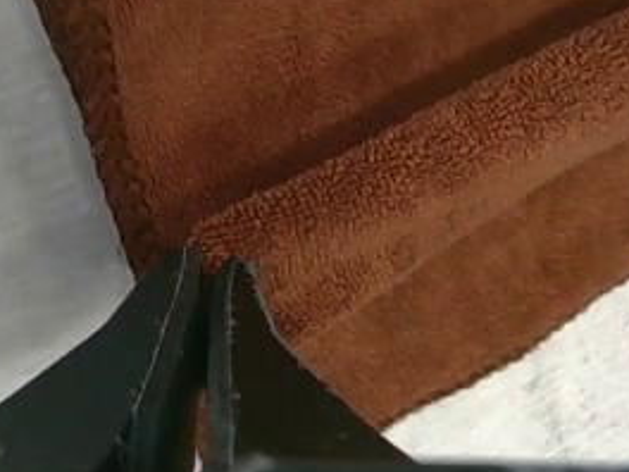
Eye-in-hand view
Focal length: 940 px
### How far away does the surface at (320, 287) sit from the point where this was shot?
173mm.

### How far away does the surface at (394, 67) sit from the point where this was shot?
185mm.

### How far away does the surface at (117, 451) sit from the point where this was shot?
75mm.

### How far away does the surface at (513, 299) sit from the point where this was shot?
219mm.

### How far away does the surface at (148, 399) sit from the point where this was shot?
89mm.

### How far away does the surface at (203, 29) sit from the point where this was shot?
164mm.

